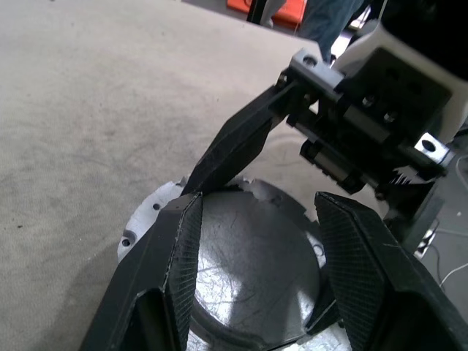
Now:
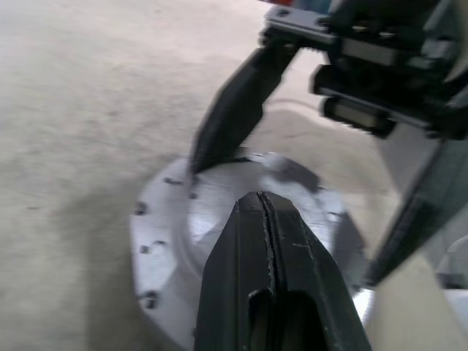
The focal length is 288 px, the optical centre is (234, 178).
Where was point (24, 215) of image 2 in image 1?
[10, 233]
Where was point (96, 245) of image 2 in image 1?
[80, 268]
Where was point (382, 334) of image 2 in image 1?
out of view
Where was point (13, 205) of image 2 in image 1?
[0, 222]
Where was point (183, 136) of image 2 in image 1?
[176, 159]
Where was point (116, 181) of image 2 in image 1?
[106, 203]
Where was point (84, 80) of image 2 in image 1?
[84, 98]
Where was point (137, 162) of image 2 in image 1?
[128, 184]
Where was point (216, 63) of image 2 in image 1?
[215, 88]
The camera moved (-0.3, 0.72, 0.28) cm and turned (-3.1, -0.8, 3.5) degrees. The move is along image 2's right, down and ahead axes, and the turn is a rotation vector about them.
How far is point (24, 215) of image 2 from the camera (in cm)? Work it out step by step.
In image 1: (10, 233)
Lens distortion: too large to triangulate
Depth by eye ~ 12.4 cm
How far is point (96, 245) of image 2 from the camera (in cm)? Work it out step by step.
In image 1: (80, 268)
Lens distortion: small
Corrected for the turn = (80, 268) rotated by (3.1, 0.8, -3.5) degrees = (93, 259)
Parallax in y = 259 - 245 = 14 px
Pixels from centre = 259 - 178 = 81 px
Depth = (focal length * move down - pixels from centre * move ahead) / parallax = (288 * 0.72 - 81 * 0.28) / 14 = (207.36 - 22.68) / 14 = 184.68 / 14 = 13.2 cm
